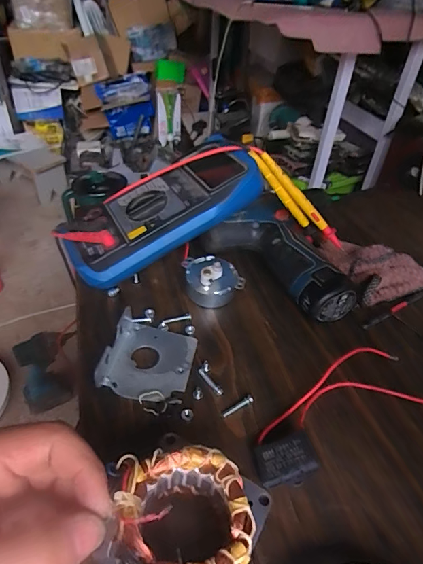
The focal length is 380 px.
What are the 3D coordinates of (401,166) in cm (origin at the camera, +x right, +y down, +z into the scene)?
(55.5, -33.9, 110.8)

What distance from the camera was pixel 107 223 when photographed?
14.35 inches

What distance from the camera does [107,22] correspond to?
7.469ft

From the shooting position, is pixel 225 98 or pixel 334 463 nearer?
pixel 334 463

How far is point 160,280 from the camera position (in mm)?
384

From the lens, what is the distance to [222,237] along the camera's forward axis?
1.291ft

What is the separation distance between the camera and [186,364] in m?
0.304

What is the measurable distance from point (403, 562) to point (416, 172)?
107.9 centimetres

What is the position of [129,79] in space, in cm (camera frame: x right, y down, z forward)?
(-42.4, -104.6, 196.2)

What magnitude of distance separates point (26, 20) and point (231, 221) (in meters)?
2.471

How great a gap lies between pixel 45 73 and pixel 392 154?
73.33 inches

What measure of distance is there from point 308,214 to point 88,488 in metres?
0.307

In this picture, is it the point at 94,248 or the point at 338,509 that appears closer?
the point at 338,509

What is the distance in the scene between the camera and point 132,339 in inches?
12.59

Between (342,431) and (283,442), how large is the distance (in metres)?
0.056

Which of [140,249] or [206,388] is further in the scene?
[140,249]

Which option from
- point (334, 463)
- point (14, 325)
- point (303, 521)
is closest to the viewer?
point (303, 521)

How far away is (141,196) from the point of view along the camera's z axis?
0.383m

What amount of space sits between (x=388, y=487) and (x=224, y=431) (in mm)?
112

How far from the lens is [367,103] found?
125.4 cm

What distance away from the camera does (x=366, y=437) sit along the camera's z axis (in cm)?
27.2

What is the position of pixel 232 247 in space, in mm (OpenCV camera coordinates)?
(23, -36, 400)

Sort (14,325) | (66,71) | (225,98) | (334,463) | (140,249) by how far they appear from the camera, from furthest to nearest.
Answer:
1. (66,71)
2. (225,98)
3. (14,325)
4. (140,249)
5. (334,463)
